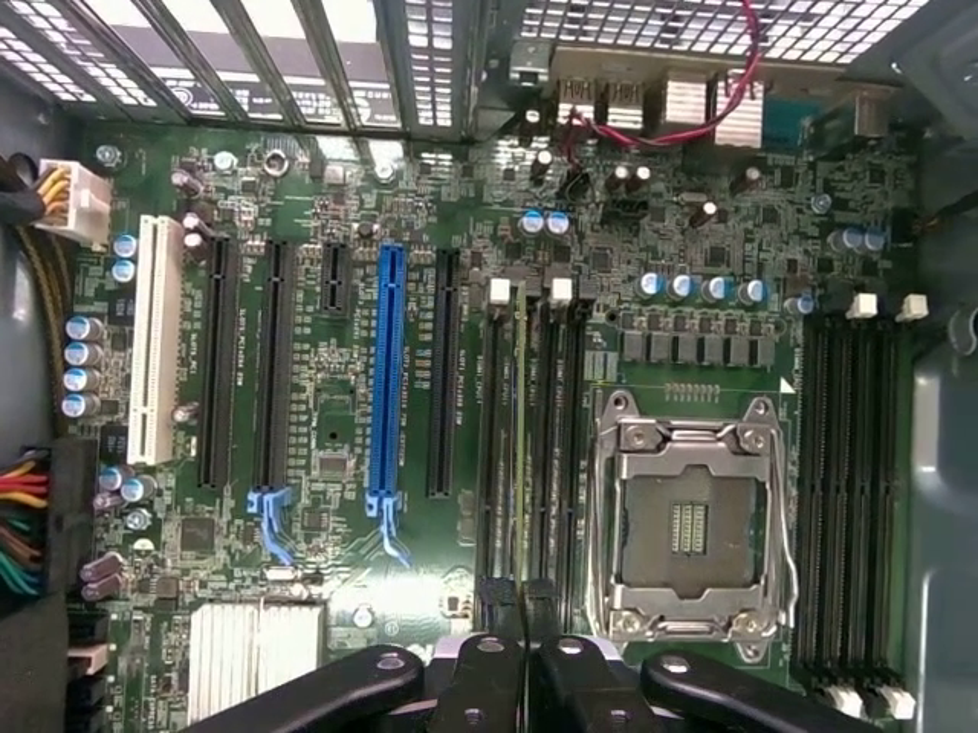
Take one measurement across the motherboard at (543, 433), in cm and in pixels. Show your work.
Physical size ≈ 31.9 cm
Endpoints: (73, 428), (905, 438)
Size in the image = sqrt((905 - 73)^2 + (438 - 428)^2) = 832 px
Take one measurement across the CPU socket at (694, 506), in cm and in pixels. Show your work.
Physical size ≈ 8.3 cm
Endpoints: (687, 638), (699, 420)
Size in the image = sqrt((699 - 687)^2 + (638 - 420)^2) = 218 px
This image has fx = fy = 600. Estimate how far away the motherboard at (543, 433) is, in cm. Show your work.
Depth = focal length * physical size / size in the image = 600 * 31.9 / 832 = 23.0 cm
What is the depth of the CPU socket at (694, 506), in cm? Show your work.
Depth = focal length * physical size / size in the image = 600 * 8.3 / 218 = 22.8 cm
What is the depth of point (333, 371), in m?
0.23
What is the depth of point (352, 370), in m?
0.23
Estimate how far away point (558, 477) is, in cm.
22.8
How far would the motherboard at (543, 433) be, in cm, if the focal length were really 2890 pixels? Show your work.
Depth = focal length * physical size / size in the image = 2890 * 31.9 / 832 = 110.8 cm
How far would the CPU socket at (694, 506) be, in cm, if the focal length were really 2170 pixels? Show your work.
Depth = focal length * physical size / size in the image = 2170 * 8.3 / 218 = 82.6 cm
